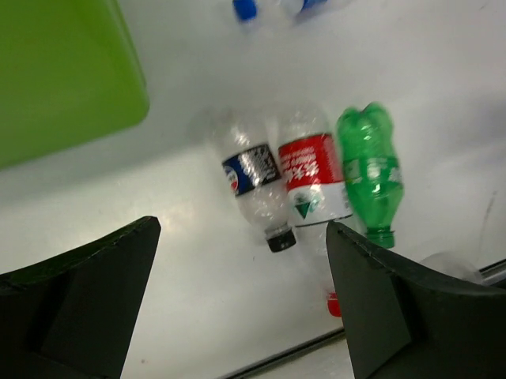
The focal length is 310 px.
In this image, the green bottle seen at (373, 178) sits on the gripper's right.
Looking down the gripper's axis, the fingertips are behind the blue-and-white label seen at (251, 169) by 135 mm.
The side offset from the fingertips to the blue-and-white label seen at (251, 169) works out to 4 mm right.
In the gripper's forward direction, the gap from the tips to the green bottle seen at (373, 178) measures 138 mm.
